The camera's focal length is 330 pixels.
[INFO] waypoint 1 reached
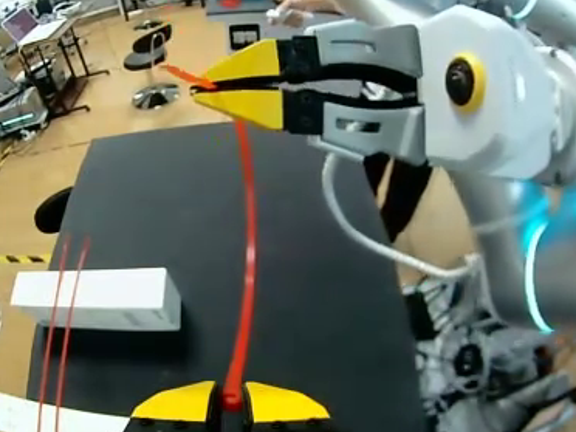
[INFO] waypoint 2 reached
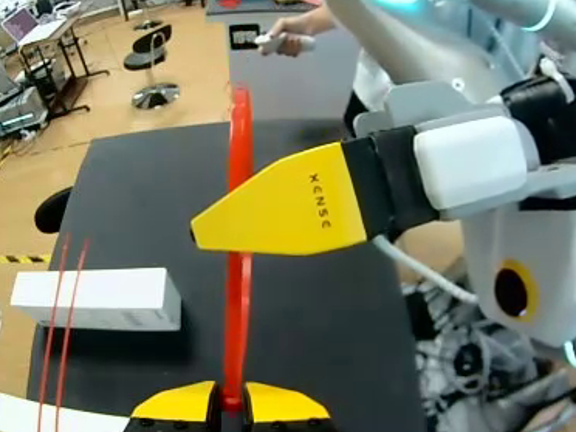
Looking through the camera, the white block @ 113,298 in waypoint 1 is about 406 mm away.
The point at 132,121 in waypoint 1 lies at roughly 2082 mm from the camera.
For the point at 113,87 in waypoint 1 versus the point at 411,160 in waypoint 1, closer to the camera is the point at 411,160 in waypoint 1.
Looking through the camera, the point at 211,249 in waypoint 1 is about 594 mm away.
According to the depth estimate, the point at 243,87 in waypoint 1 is 164 mm from the camera.
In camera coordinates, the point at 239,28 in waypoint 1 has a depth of 1482 mm.
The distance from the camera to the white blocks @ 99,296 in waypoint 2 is 406 mm.
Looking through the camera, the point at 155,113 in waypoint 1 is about 2134 mm away.
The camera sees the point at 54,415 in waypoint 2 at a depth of 291 mm.
